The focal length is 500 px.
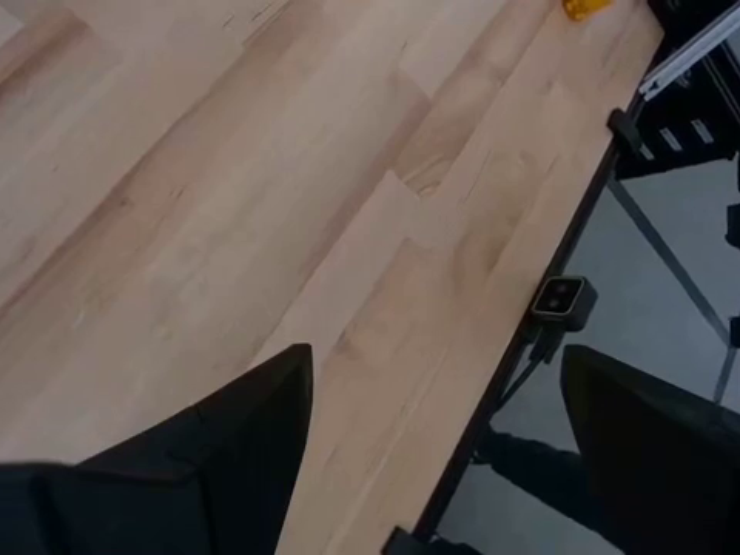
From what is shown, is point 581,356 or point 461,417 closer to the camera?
point 581,356

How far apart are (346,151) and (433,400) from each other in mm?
221

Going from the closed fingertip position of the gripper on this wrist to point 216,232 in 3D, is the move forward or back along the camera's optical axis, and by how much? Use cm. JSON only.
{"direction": "forward", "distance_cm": 24.3}

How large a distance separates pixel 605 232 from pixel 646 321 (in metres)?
0.415

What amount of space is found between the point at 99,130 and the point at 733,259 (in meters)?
2.666

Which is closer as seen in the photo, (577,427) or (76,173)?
(577,427)

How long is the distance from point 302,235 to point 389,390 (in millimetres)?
144

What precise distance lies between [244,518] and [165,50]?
0.350m

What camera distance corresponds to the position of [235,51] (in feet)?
1.193

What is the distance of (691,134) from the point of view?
2.298ft

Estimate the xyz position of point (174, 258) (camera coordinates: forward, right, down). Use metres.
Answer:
(0.339, -0.129, -0.013)

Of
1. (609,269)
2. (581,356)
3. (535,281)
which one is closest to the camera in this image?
(581,356)

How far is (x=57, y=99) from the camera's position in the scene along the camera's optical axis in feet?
1.024

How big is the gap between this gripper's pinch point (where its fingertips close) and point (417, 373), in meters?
0.321

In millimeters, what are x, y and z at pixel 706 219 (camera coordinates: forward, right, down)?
(2134, 1505, -258)

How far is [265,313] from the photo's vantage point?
0.365 metres

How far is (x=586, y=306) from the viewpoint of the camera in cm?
44.5

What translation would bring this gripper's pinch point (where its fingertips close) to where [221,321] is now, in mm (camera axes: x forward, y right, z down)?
(242, -118, 10)

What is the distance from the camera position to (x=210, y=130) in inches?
13.91

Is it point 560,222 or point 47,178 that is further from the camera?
point 560,222

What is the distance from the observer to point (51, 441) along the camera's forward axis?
0.990 ft

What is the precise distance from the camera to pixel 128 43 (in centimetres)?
33.2

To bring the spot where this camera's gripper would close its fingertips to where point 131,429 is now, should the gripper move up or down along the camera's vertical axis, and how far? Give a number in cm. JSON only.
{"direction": "down", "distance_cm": 7.6}

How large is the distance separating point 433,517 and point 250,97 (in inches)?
14.55

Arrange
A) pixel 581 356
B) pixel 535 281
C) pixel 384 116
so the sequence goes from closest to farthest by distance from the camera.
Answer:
1. pixel 581 356
2. pixel 384 116
3. pixel 535 281

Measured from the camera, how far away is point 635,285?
1.872 meters

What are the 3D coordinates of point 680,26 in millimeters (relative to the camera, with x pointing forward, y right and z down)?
(607, 393, -317)
